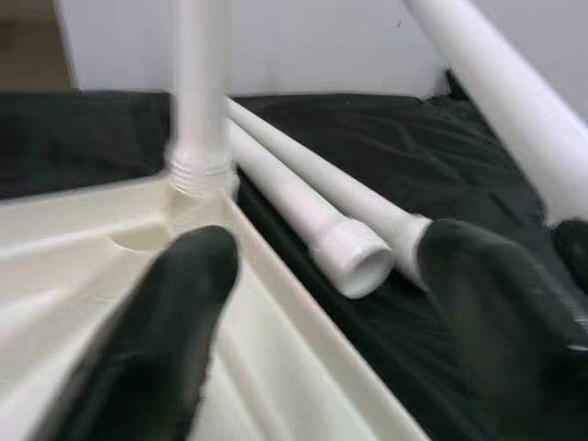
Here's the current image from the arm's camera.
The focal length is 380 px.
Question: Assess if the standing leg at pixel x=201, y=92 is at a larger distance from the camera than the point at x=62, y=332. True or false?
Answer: True.

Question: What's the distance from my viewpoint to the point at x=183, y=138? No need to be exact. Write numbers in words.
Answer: Twenty-four centimetres.

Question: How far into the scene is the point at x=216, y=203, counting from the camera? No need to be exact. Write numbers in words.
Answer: Twenty-six centimetres.

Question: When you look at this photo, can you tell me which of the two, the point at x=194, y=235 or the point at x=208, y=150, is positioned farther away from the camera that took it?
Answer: The point at x=208, y=150.

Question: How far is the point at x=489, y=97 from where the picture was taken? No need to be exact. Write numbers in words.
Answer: Twenty-two centimetres.

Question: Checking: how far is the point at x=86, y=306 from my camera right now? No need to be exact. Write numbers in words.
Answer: Twenty-one centimetres.

